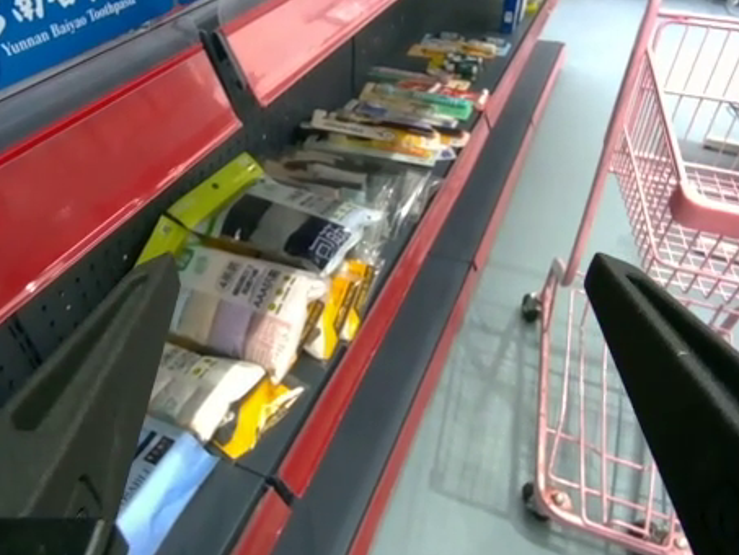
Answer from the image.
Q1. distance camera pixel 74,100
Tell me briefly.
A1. The depth of pixel 74,100 is 0.189 m.

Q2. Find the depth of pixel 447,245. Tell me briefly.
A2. The estimated depth of pixel 447,245 from the camera is 1.344 m.

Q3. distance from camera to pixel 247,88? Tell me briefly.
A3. From the viewpoint of this photo, pixel 247,88 is 0.255 m away.

